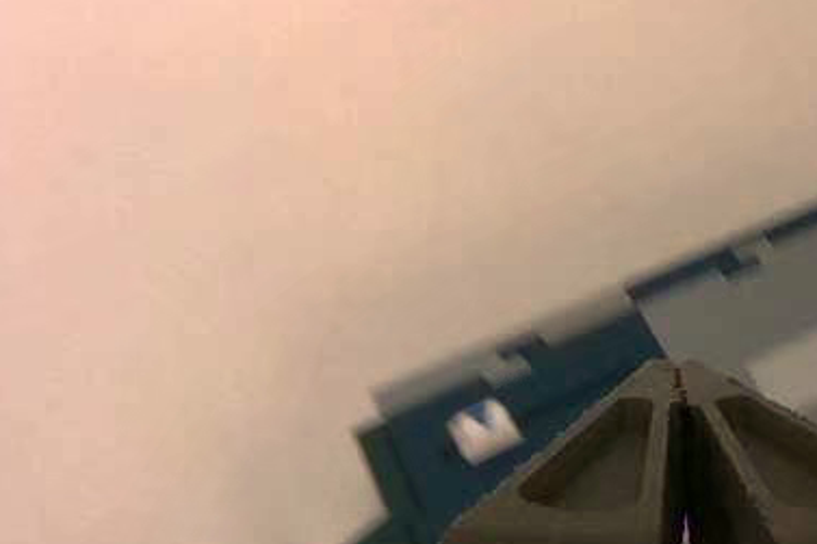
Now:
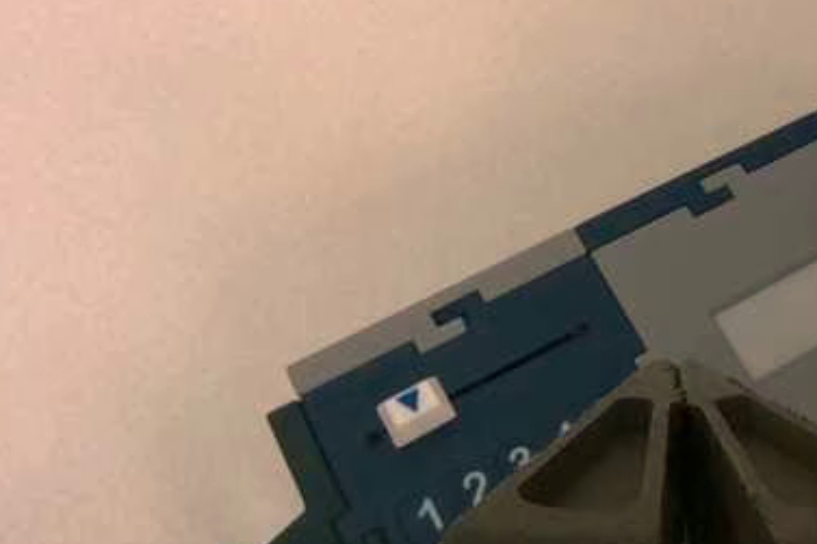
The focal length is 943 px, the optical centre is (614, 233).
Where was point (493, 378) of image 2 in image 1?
[555, 408]
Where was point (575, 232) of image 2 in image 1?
[622, 286]
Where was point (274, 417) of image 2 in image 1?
[360, 435]
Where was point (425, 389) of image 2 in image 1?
[495, 415]
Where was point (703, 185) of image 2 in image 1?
[735, 254]
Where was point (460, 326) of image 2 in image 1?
[522, 361]
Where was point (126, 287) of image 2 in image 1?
[211, 339]
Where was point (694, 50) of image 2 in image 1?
[720, 149]
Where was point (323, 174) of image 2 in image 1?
[390, 246]
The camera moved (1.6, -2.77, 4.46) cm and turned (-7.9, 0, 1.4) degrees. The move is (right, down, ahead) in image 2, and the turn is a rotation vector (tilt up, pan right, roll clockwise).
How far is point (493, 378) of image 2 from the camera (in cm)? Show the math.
In image 1: (555, 408)
Lens distortion: small
Corrected for the turn = (555, 408) rotated by (7.9, 0, -1.4) degrees = (559, 277)
Parallax in y = 277 - 378 = -101 px
Pixels from centre = 277 - 233 = 44 px
Depth = (focal length · move down - pixels from centre · move ahead) / parallax = (943 · (-2.77) - 44 · 4.46) / (-101) = (-2612.11 - 196.24) / (-101) = -2808.35 / (-101) = 27.8 cm
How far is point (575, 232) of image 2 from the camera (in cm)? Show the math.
In image 1: (622, 286)
Lens distortion: small
Corrected for the turn = (622, 286) rotated by (7.9, 0, -1.4) degrees = (622, 156)
Parallax in y = 156 - 232 = -76 px
Pixels from centre = 156 - 233 = -77 px
Depth = (focal length · move down - pixels from centre · move ahead) / parallax = (943 · (-2.77) - (-77) · 4.46) / (-76) = (-2612.11 - (-343.42)) / (-76) = -2268.69 / (-76) = 29.9 cm
